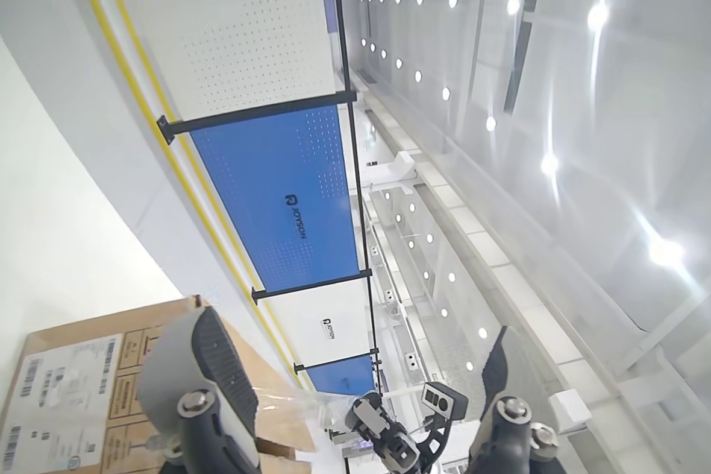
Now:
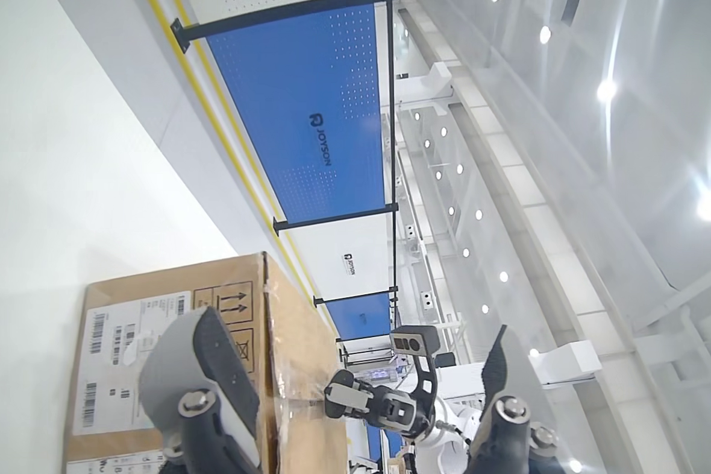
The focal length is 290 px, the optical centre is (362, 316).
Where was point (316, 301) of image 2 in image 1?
[296, 368]
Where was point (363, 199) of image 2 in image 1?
[339, 267]
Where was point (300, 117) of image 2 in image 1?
[277, 198]
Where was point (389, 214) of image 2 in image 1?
[364, 280]
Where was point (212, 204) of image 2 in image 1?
[191, 275]
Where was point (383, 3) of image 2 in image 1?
[345, 105]
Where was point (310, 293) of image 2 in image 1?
[290, 360]
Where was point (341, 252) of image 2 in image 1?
[320, 317]
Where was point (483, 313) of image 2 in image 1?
[468, 370]
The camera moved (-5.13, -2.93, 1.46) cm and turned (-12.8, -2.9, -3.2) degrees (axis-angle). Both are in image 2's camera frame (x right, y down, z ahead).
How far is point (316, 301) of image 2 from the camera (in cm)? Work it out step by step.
In image 1: (296, 368)
Lens distortion: small
Without the rotation = (296, 368) rotated by (12.8, 2.9, 3.2) degrees = (311, 299)
Parallax in x = 311 − 316 = -5 px, too small to triangulate
Depth by eye ≈ 398.1 cm
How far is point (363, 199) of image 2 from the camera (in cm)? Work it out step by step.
In image 1: (339, 267)
Lens distortion: small
Without the rotation = (339, 267) rotated by (12.8, 2.9, 3.2) degrees = (358, 196)
Parallax in x = 358 − 363 = -5 px, too small to triangulate
Depth by eye ≈ 253.9 cm
